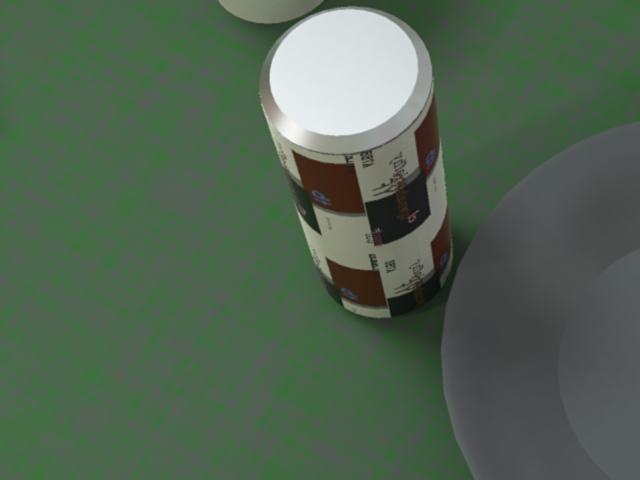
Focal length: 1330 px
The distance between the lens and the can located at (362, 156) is 15.5 in.
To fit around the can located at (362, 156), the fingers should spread 2.0 in.
